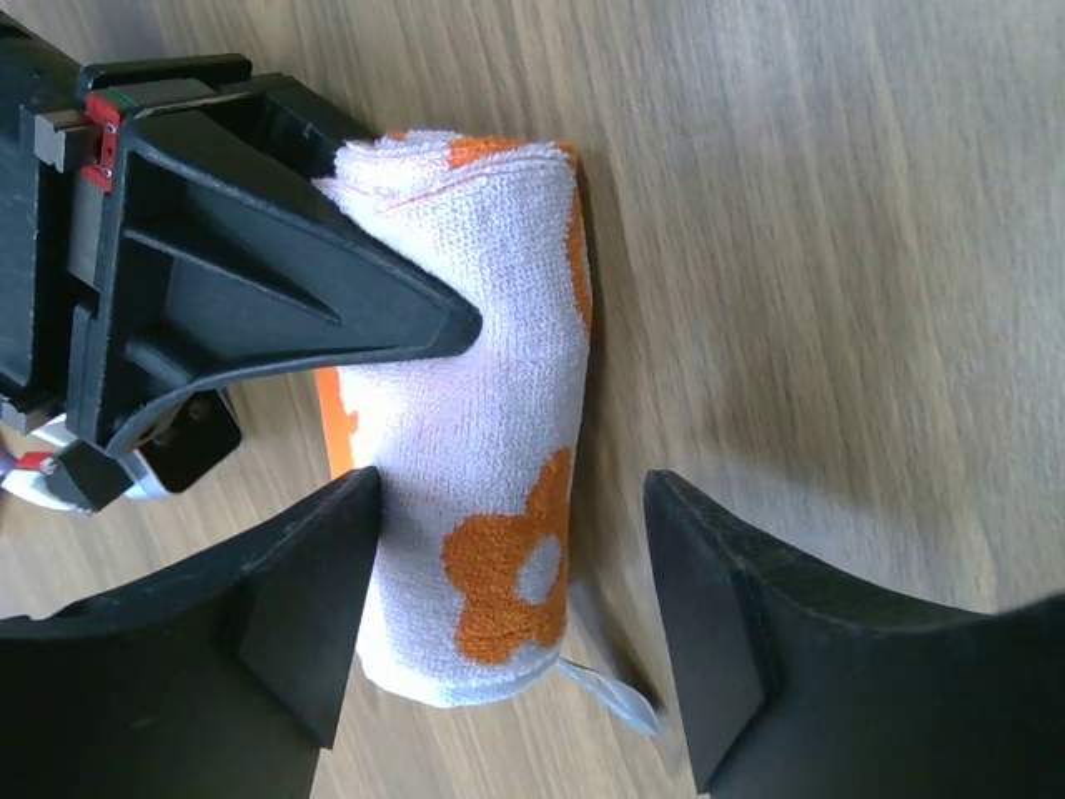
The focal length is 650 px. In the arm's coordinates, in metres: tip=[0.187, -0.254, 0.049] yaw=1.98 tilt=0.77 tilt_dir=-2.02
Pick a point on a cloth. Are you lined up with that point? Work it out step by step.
Cloth: pixel (468, 433)
Going straight down, the gripper lands at: (511, 479)
Gap right in the picture ≈ -0.007 m
Gap up in the picture ≈ 0.011 m
Picture right, in the arm's axes = (cos(yaw), sin(yaw)) = (cos(1.98), sin(1.98)) = (-0.398, 0.917)
Picture up, in the arm's axes = (-sin(yaw), cos(yaw)) = (-0.917, -0.398)
Move = gap right * picture right + gap up * picture up = -0.007 * (-0.398, 0.917) + 0.011 * (-0.917, -0.398) = (-0.007, -0.011) m
Target = tip + move = (0.187, -0.254) + (-0.007, -0.011) = (0.180, -0.265) m
Distance to move = sqrt((-0.007)^2 + (-0.011)^2) = 0.013 m
Lined up (within 0.02 m)? 0.013 < 0.02, so yes
